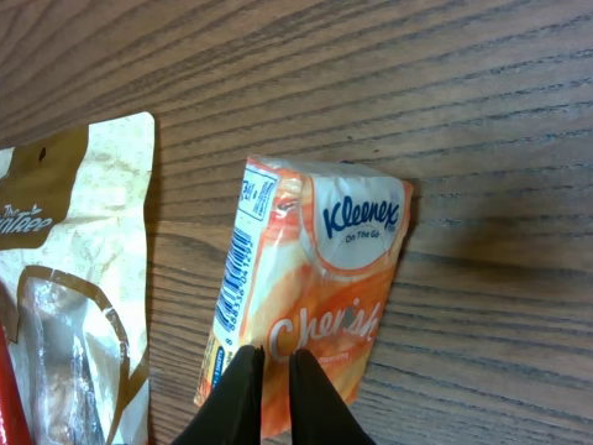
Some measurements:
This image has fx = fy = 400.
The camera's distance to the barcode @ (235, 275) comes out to 10.0 cm.
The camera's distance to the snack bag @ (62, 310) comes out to 17.7 cm.
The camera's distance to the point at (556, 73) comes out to 11.5 cm.
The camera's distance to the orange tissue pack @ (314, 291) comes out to 10.4 cm.
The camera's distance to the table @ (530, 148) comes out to 11.9 cm.
